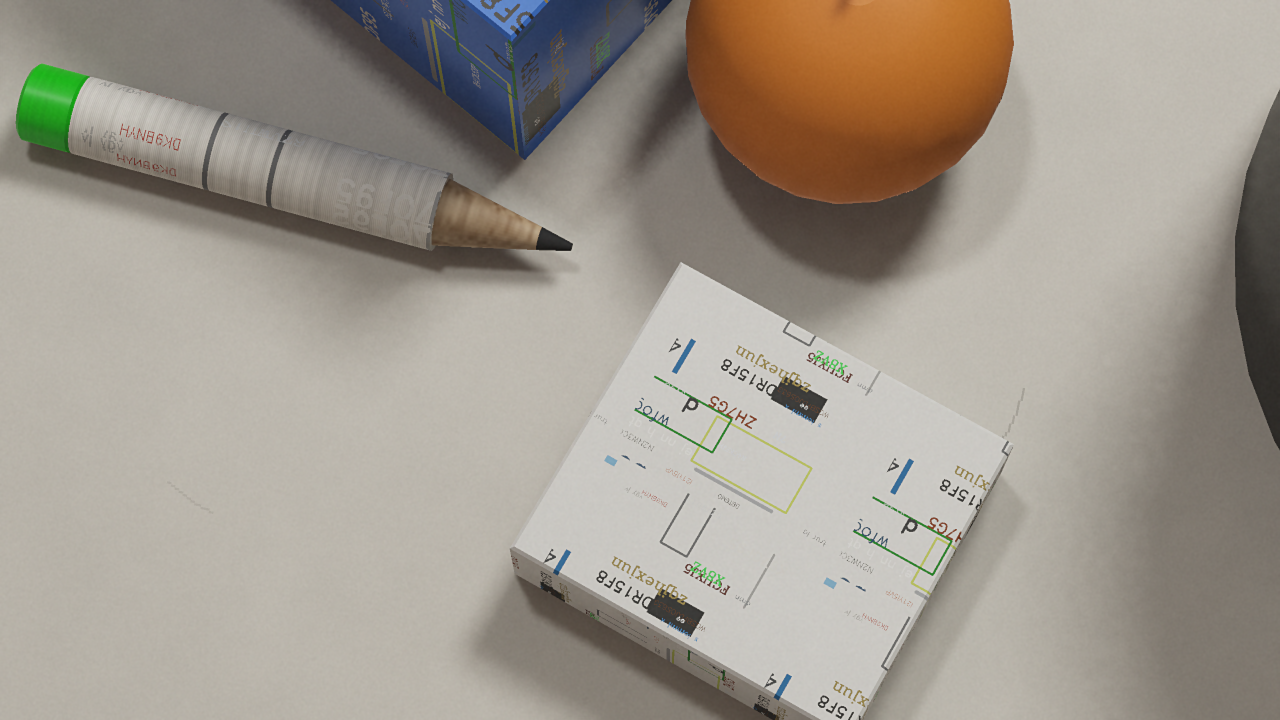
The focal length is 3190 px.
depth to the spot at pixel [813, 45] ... 698 mm
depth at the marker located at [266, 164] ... 742 mm
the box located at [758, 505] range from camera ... 709 mm
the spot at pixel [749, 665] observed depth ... 699 mm
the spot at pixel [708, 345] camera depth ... 719 mm
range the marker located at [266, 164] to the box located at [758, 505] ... 141 mm
